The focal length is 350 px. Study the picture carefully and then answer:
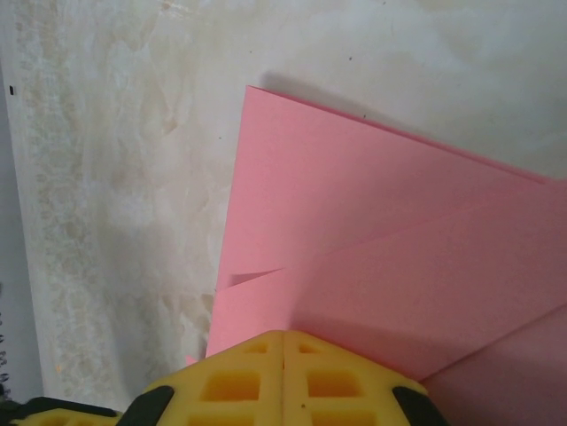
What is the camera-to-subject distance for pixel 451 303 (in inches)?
2.54

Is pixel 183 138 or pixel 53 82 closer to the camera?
pixel 183 138

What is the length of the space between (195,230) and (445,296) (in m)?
0.09

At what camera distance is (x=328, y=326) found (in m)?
0.09

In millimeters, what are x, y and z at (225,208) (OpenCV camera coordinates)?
(-19, -3, 114)

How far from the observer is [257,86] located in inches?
3.82

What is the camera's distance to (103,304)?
0.745 ft

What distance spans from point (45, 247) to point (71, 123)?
0.606 feet

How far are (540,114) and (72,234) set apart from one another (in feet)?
0.99

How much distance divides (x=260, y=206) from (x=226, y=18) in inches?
2.28

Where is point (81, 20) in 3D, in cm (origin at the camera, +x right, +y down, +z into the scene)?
(-11.8, -11.5, 20.2)

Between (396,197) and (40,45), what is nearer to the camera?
(396,197)

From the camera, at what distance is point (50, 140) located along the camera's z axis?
296 millimetres

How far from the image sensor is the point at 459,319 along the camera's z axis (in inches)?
2.51

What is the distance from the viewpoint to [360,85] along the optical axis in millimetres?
74

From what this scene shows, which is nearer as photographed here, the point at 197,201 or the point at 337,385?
the point at 337,385

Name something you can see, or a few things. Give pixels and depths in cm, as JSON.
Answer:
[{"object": "sheet", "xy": [372, 231], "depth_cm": 7.3}]

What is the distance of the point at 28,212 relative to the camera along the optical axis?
0.42 meters
